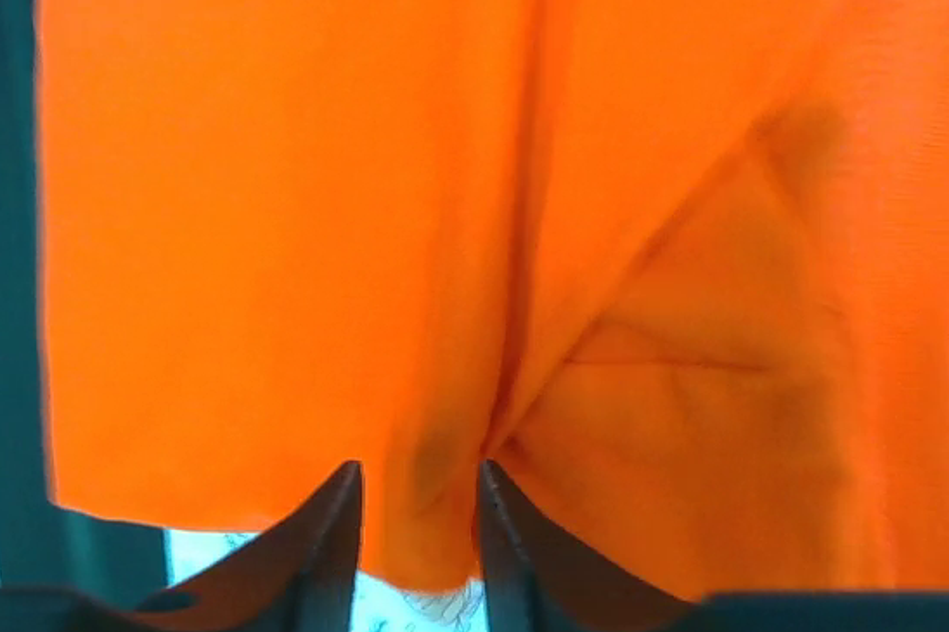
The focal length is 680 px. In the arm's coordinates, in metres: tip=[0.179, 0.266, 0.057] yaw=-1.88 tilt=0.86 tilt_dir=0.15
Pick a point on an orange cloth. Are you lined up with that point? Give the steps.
Orange cloth: at (610, 232)
Where the gripper would land if lowered straight down: (459, 456)
Offset right in the picture: about 0.032 m
Offset up in the picture: about 0.053 m
Picture right, in the arm's axes = (cos(yaw), sin(yaw)) = (cos(-1.88), sin(-1.88)) = (-0.304, -0.953)
Picture up, in the arm's axes = (-sin(yaw), cos(yaw)) = (0.953, -0.304)
Move = offset right * picture right + offset up * picture up = 0.032 * (-0.304, -0.953) + 0.053 * (0.953, -0.304) = (0.041, -0.047) m
New position = tip + move = (0.179, 0.266) + (0.041, -0.047) = (0.220, 0.219) m
Length of the move = sqrt(0.041^2 + (-0.047)^2) = 0.062 m
Lined up (within 0.02 m)? 0.062 >= 0.02, so no
